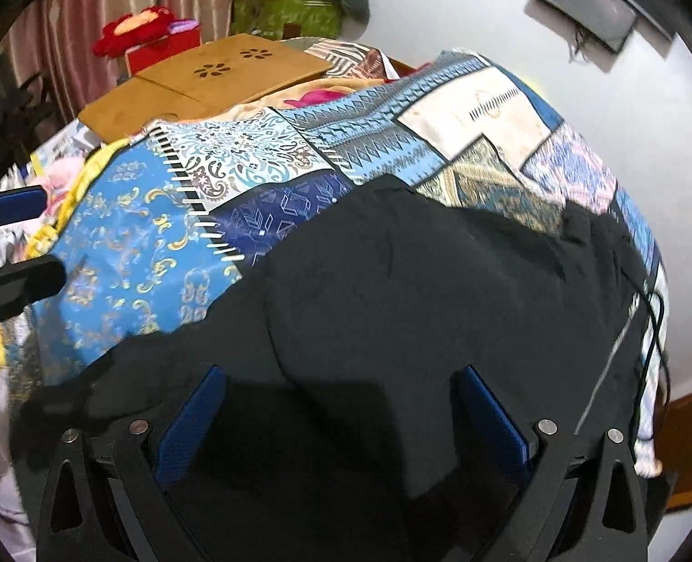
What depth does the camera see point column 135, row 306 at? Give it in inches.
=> 6
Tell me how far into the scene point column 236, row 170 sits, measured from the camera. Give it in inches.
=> 7
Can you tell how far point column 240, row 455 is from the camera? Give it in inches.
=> 4
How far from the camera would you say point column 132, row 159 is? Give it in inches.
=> 6
